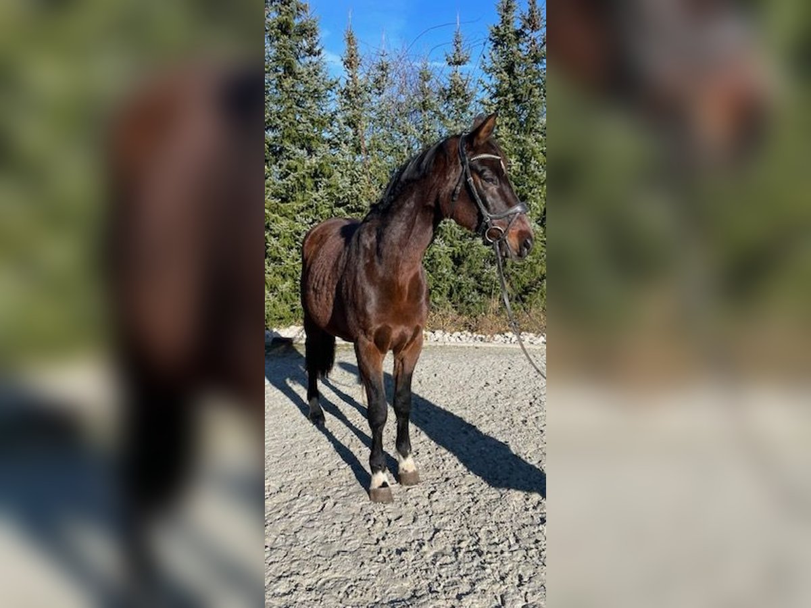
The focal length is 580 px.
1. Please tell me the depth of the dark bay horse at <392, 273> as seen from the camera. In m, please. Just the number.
3.119
